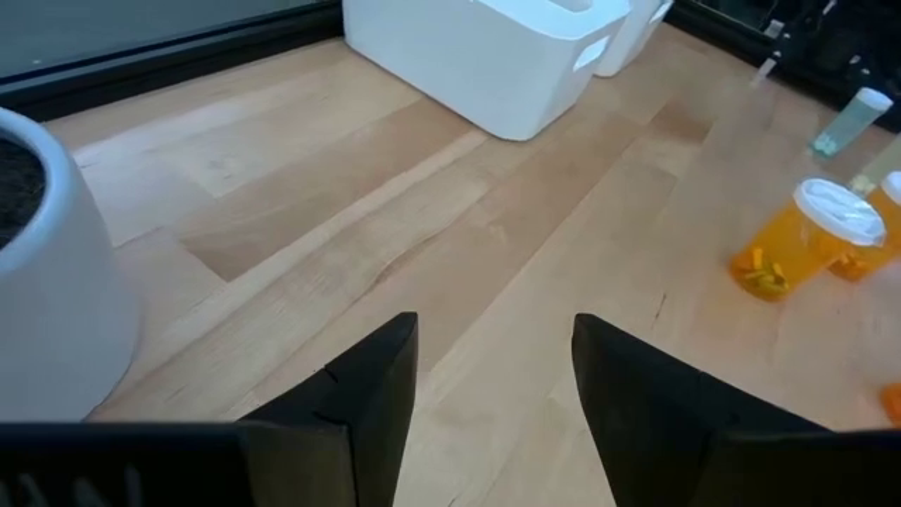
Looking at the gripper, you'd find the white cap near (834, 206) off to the right in this shot.
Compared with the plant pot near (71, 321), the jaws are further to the right in the image.
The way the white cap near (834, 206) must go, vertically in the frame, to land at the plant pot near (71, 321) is down.
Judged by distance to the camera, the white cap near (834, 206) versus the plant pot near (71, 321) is farther.
